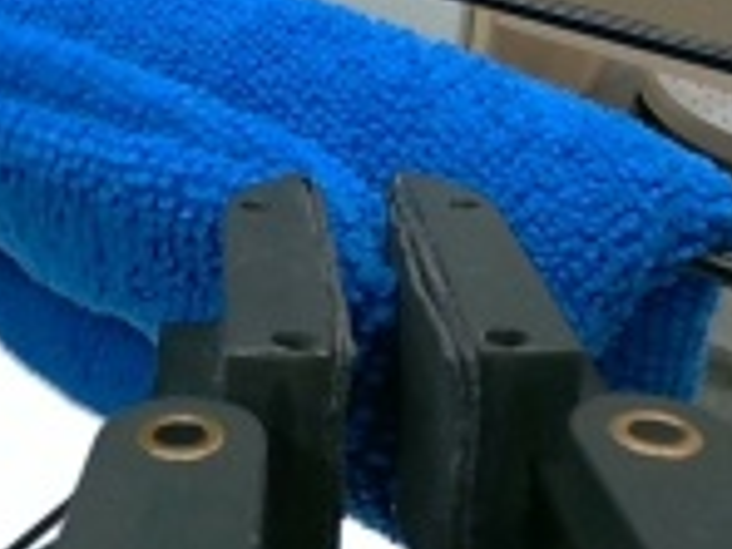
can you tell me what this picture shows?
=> a close-up of two dark gripper jaws in front of a bright blue, textured cloth, with some beige and black things in the background.
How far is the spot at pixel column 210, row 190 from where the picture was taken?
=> About 4.4 inches
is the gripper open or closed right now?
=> slightly open
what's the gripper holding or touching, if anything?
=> its jaws are right up by a blue fuzzy cloth, but it's not clear if they're touching it.
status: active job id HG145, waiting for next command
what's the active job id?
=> HG145
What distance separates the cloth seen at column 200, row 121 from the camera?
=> About 4.8 inches
